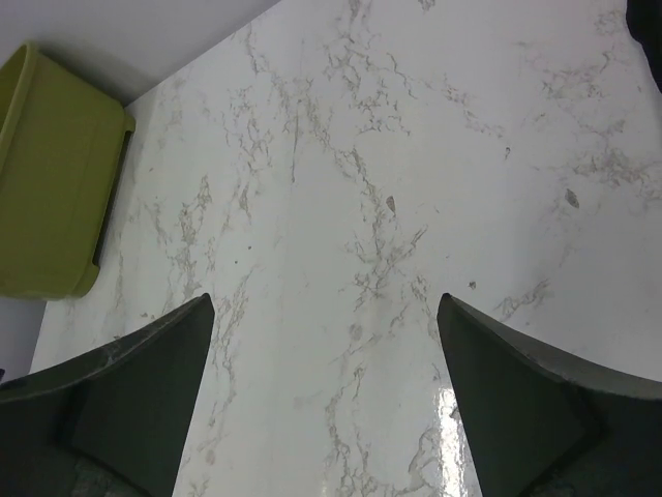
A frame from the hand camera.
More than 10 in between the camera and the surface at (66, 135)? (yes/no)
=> yes
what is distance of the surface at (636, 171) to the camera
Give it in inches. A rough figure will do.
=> approximately 9 in
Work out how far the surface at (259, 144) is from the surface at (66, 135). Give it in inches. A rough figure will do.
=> approximately 12 in
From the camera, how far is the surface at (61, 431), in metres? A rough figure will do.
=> approximately 0.07 m
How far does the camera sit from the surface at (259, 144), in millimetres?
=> approximately 459 mm
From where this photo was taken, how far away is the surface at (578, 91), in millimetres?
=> approximately 262 mm
